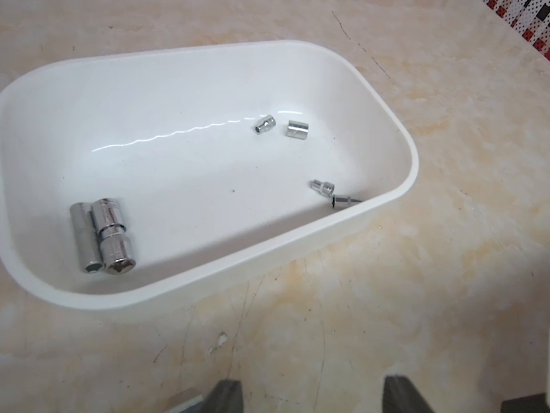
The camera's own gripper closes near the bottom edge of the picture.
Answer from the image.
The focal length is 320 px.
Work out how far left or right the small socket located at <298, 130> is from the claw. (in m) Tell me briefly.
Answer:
About 0.012 m left, I think.
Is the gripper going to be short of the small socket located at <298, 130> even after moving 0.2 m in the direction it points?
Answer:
Yes
